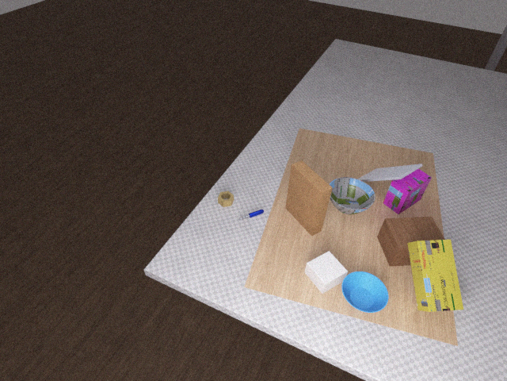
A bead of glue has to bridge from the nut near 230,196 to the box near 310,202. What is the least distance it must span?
14.3 centimeters

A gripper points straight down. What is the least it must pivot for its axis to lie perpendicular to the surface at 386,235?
90 degrees

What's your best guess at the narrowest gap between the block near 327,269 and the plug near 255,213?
20.1 centimeters

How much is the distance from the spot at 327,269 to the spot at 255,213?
24.8 centimeters

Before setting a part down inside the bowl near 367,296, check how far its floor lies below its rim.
2.7 centimeters

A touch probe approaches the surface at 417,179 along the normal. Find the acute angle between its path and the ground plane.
89 degrees

